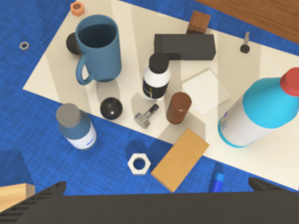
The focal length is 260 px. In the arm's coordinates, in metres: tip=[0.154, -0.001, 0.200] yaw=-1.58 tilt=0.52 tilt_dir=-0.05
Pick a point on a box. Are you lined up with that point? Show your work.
Box: at (180, 160)
Where the gripper would land: (142, 200)
Offset right in the image ≈ 0.059 m
Offset up in the image ≈ 0.058 m
Image right, in the arm's axes = (cos(yaw), sin(yaw)) = (cos(-1.58), sin(-1.58)) = (-0.009, -1.000)
Image up, in the arm's axes = (-sin(yaw), cos(yaw)) = (1.000, -0.009)
Move = offset right × image right + offset up × image up = 0.059 × (-0.009, -1.000) + 0.058 × (1.000, -0.009) = (0.057, -0.060) m
Target = tip + move = (0.154, -0.001) + (0.057, -0.060) = (0.211, -0.061) m
Length of the move = √(0.057² + (-0.060)²) = 0.083 m
Lined up (within 0.02 m)? 0.083 ≥ 0.02, so no
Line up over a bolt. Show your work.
Bolt: at (144, 118)
Where the gripper would land: (142, 200)
Offset right in the image ≈ 0.006 m
Offset up in the image ≈ 0.128 m
Image right, in the arm's axes = (cos(yaw), sin(yaw)) = (cos(-1.58), sin(-1.58)) = (-0.009, -1.000)
Image up, in the arm's axes = (-sin(yaw), cos(yaw)) = (1.000, -0.009)
Move = offset right × image right + offset up × image up = 0.006 × (-0.009, -1.000) + 0.128 × (1.000, -0.009) = (0.128, -0.007) m
Target = tip + move = (0.154, -0.001) + (0.128, -0.007) = (0.282, -0.008) m
Length of the move = √(0.128² + (-0.007)²) = 0.128 m
Lined up to begin with (within 0.02 m)? 0.128 ≥ 0.02, so no
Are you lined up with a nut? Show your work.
Nut: at (141, 157)
Where the gripper would land: (142, 200)
Offset right in the image ≈ -0.002 m
Offset up in the image ≈ 0.065 m
Image right, in the arm's axes = (cos(yaw), sin(yaw)) = (cos(-1.58), sin(-1.58)) = (-0.009, -1.000)
Image up, in the arm's axes = (-sin(yaw), cos(yaw)) = (1.000, -0.009)
Move = offset right × image right + offset up × image up = -0.002 × (-0.009, -1.000) + 0.065 × (1.000, -0.009) = (0.065, 0.001) m
Target = tip + move = (0.154, -0.001) + (0.065, 0.001) = (0.219, 0.000) m
Length of the move = √(0.065² + 0.001²) = 0.065 m
Lined up (within 0.02 m)? 0.065 ≥ 0.02, so no
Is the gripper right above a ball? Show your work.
Ball: at (111, 108)
Where the gripper would land: (142, 200)
Offset right in the image ≈ -0.049 m
Offset up in the image ≈ 0.142 m
Image right, in the arm's axes = (cos(yaw), sin(yaw)) = (cos(-1.58), sin(-1.58)) = (-0.009, -1.000)
Image up, in the arm's axes = (-sin(yaw), cos(yaw)) = (1.000, -0.009)
Move = offset right × image right + offset up × image up = -0.049 × (-0.009, -1.000) + 0.142 × (1.000, -0.009) = (0.142, 0.048) m
Target = tip + move = (0.154, -0.001) + (0.142, 0.048) = (0.296, 0.047) m
Length of the move = √(0.142² + 0.048²) = 0.150 m
Lined up (within 0.02 m)? 0.150 ≥ 0.02, so no
